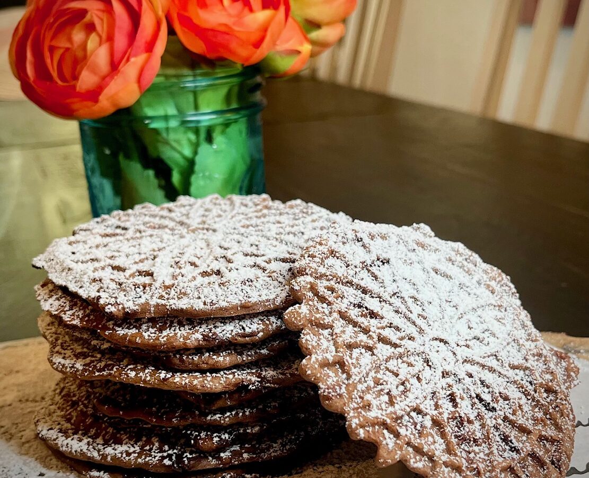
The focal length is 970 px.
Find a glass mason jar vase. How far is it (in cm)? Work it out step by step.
Position in the image: (178, 140)
Edge pixels: (86, 177), (263, 106)
Size in pixels = sqrt((263 - 86)^2 + (177 - 106)^2) = 191 px
Real size: about 9.0 cm
Distance = focal length * real size / size in pixels = 970 * 9.0 / 191 = 45.7 cm
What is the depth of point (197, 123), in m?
0.454
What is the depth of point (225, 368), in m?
0.359
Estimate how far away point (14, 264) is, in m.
0.529
